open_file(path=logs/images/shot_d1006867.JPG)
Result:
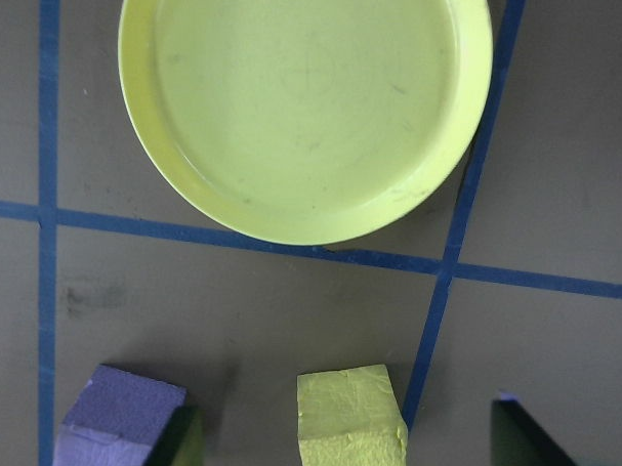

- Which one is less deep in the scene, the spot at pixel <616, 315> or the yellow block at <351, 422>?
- The yellow block at <351, 422>.
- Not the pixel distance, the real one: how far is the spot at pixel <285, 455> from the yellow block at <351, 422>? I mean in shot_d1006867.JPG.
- 3.7 inches.
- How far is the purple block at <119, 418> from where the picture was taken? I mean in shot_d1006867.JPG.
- 10.4 inches.
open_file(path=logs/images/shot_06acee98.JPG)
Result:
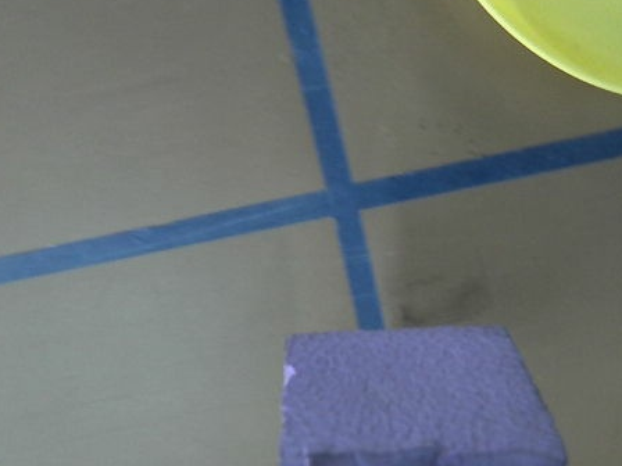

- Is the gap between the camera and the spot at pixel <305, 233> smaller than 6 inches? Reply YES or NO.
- NO.
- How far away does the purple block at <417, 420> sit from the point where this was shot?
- 4.9 inches.
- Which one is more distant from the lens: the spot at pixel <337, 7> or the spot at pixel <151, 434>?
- The spot at pixel <151, 434>.
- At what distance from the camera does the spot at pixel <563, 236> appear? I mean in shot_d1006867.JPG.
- 11.4 inches.
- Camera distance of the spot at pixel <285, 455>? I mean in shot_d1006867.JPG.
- 12.9 inches.
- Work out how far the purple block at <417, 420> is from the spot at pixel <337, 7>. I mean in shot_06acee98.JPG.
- 5.7 inches.
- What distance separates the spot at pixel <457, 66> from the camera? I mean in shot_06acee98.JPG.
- 8.6 inches.
